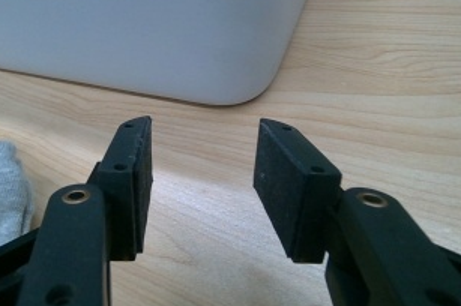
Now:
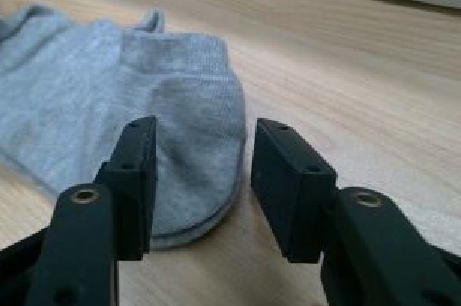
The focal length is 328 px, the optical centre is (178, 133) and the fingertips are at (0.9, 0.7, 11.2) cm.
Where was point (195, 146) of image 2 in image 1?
out of view
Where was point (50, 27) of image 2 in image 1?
out of view
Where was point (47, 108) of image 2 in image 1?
out of view
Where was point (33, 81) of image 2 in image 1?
out of view
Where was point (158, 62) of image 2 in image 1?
out of view
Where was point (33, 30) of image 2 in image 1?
out of view
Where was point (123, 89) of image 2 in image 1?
out of view
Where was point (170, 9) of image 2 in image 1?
[16, 117]
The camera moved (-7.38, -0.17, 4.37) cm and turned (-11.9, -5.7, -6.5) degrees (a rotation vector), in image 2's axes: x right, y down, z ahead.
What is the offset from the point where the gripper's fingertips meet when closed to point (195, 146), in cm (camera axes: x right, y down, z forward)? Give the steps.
In image 1: out of view, so can't triangulate
Estimated depth ≈ 9.7 cm
Right of the camera = (x - centre x) × depth / focal length = (195 - 178) × 9.7 / 328 = 0.5 cm
Down from the camera = (y - centre y) × depth / focal length = (146 - 133) × 9.7 / 328 = 0.4 cm
Offset = (right, down, depth) - fingertips = (0.5, 0.4, 9.7) - (0.9, 0.7, 11.2) = (-0.4, -0.3, -1.5) cm
Would closing now pinch that exact spot? yes
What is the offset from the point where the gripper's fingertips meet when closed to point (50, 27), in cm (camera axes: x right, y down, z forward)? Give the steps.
In image 1: out of view, so can't triangulate
Estimated depth ≈ 16.4 cm
Right of the camera = (x - centre x) × depth / focal length = (50 - 178) × 16.4 / 328 = -6.4 cm
Down from the camera = (y - centre y) × depth / focal length = (27 - 133) × 16.4 / 328 = -5.3 cm
Offset = (right, down, depth) - fingertips = (-6.4, -5.3, 16.4) - (0.9, 0.7, 11.2) = (-7.3, -6.0, 5.2) cm
Would closing now pinch that exact spot? no
